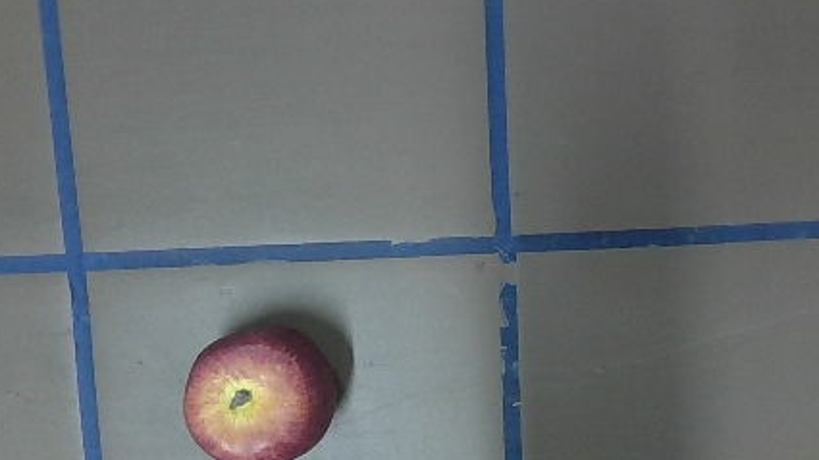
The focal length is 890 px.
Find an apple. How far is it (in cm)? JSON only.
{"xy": [261, 389], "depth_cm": 45.0}
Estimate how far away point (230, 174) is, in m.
0.49
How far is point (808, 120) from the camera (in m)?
0.48
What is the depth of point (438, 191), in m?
0.49
